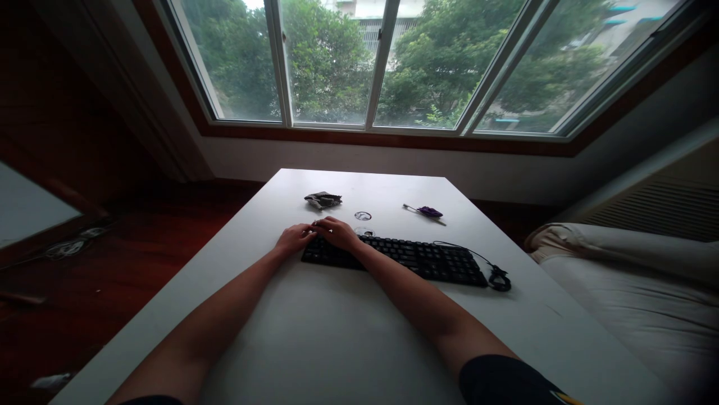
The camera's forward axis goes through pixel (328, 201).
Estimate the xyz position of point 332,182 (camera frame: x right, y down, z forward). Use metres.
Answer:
(0.022, -0.131, 0.902)

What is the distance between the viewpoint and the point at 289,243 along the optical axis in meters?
0.446

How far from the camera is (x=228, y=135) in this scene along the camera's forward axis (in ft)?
6.022

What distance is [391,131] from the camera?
4.938 feet

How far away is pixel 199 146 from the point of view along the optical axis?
1.910 metres

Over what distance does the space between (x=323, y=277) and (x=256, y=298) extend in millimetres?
149

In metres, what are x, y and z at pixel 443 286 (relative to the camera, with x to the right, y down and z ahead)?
(0.262, 0.256, 0.399)

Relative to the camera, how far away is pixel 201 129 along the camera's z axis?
1.716 m

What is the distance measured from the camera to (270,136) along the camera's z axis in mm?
1901

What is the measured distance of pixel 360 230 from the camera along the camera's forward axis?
0.567 metres

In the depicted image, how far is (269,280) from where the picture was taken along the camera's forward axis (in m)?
0.396

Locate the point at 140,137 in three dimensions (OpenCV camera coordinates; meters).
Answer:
(-1.755, -0.790, 1.631)

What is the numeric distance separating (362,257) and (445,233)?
0.339m

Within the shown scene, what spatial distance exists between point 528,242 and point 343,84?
7.335m

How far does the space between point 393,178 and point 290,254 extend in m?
0.792

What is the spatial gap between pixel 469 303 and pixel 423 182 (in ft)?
2.368

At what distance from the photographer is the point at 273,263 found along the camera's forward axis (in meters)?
0.405
